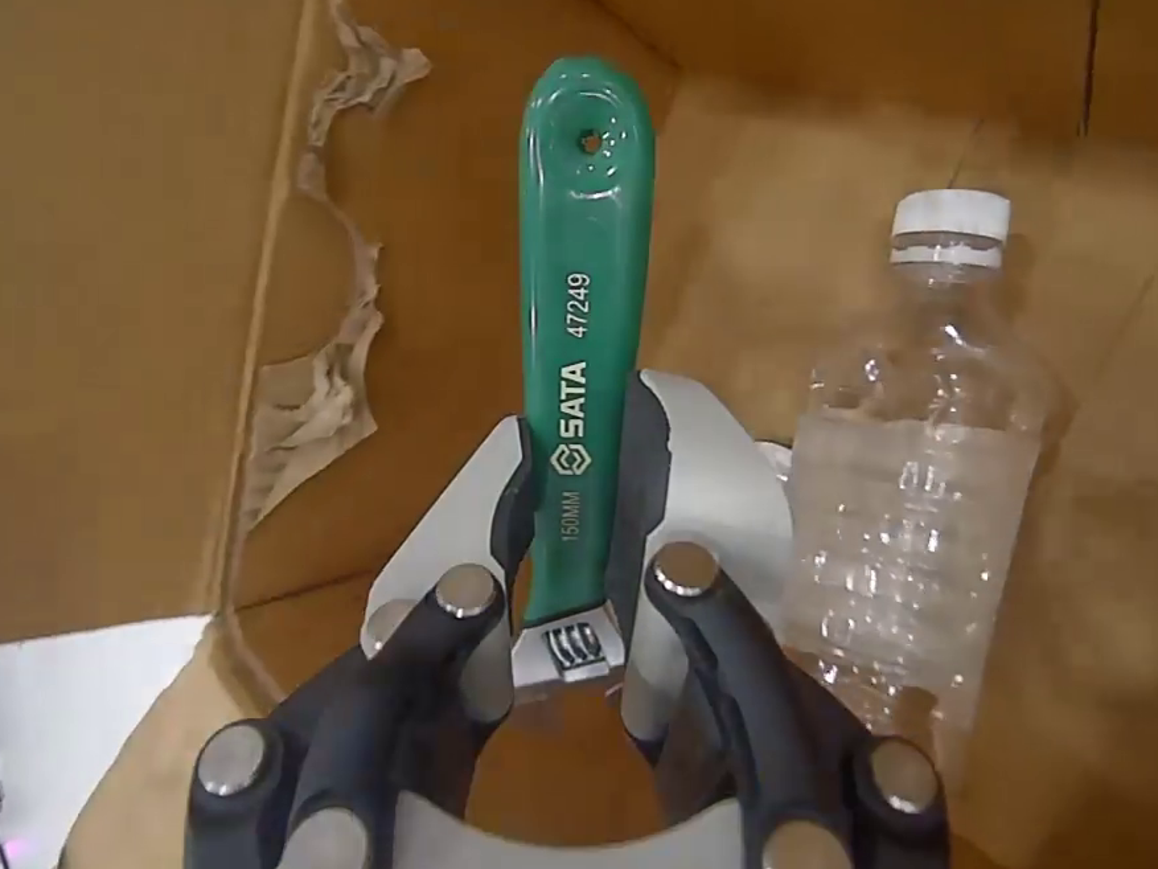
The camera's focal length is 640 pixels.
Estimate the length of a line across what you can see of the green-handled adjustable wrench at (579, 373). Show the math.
True size ≈ 11.7 cm
Edge pixels: (569, 683), (591, 59)
Apparent size = √((591 − 569)² + (683 − 59)²) = 624 px
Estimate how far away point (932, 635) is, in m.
0.17
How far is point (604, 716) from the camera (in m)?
0.21
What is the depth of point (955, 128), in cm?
19.9
